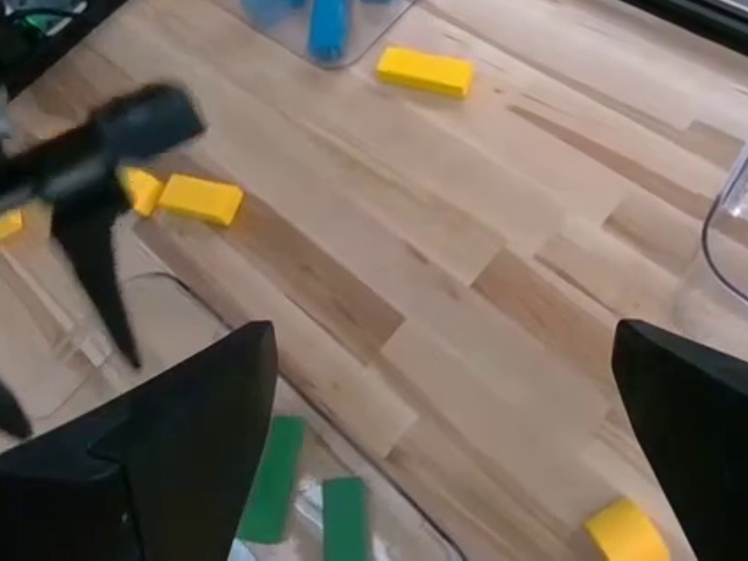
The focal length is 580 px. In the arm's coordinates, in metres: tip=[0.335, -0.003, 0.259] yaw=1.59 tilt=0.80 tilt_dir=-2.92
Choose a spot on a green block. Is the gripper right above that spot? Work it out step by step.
Green block: at (345, 493)
Going straight down, the gripper lands at: (509, 454)
Gap right in the image ≈ -0.099 m
Gap up in the image ≈ -0.022 m
Image right, in the arm's axes = (cos(yaw), sin(yaw)) = (cos(1.59), sin(1.59)) = (-0.019, 1.000)
Image up, in the arm's axes = (-sin(yaw), cos(yaw)) = (-1.000, -0.019)
Move = gap right × image right + gap up × image up = -0.099 × (-0.019, 1.000) + (-0.022) × (-1.000, -0.019) = (0.024, -0.099) m
New position = tip + move = (0.335, -0.003) + (0.024, -0.099) = (0.359, -0.102) m
Length of the move = √(0.024² + (-0.099)²) = 0.102 m
Lined up (within 0.02 m)? 0.102 ≥ 0.02, so no
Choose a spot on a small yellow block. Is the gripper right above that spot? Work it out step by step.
Small yellow block: at (425, 71)
Going straight down, the gripper lands at: (509, 454)
Gap right in the image ≈ -0.043 m
Gap up in the image ≈ 0.294 m
Image right, in the arm's axes = (cos(yaw), sin(yaw)) = (cos(1.59), sin(1.59)) = (-0.019, 1.000)
Image up, in the arm's axes = (-sin(yaw), cos(yaw)) = (-1.000, -0.019)
Move = gap right × image right + gap up × image up = -0.043 × (-0.019, 1.000) + 0.294 × (-1.000, -0.019) = (-0.293, -0.049) m
New position = tip + move = (0.335, -0.003) + (-0.293, -0.049) = (0.042, -0.052) m
Length of the move = √((-0.293)² + (-0.049)²) = 0.297 m
Lined up (within 0.02 m)? 0.297 ≥ 0.02, so no
